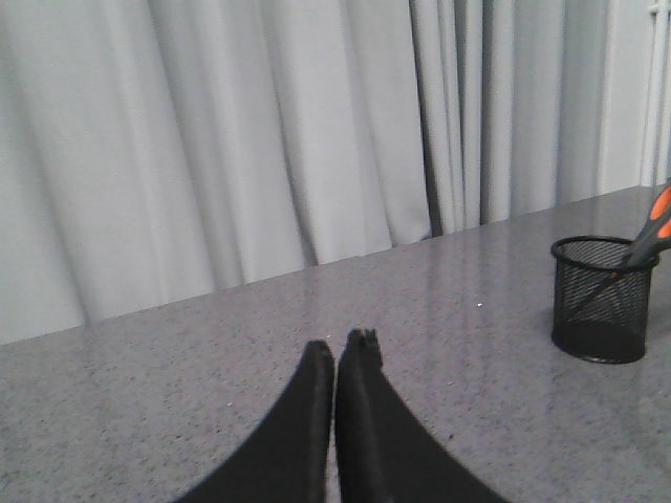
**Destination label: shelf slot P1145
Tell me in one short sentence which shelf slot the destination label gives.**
The label gives shelf slot P1145.

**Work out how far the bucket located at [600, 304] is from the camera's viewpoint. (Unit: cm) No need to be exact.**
46 cm

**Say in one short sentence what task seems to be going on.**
A gripper seems to be working near a mesh cup holding an orange-handled item, but the exact task isn't clear.

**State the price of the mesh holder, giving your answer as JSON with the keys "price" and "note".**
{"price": null, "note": "The photo doesn't show what the holder cost."}

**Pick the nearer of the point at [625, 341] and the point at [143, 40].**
The point at [625, 341]

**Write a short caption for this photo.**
Black mesh cup on a speckled grey surface

